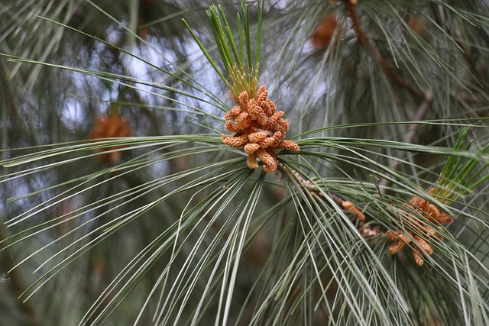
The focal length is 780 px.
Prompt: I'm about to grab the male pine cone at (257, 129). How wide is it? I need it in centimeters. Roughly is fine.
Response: To grasp the male pine cone at (257, 129), the gripper must open about 6 cm.

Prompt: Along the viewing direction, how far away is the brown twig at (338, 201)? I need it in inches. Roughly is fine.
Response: Seen from the camera, the brown twig at (338, 201) lies at a depth of 25 in.

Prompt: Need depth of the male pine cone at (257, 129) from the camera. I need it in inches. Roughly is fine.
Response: The distance between the lens and the male pine cone at (257, 129) is 21 in.

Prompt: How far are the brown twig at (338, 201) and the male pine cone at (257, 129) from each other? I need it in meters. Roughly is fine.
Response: A string stretched from the brown twig at (338, 201) to the male pine cone at (257, 129) would measure 0.14 m.

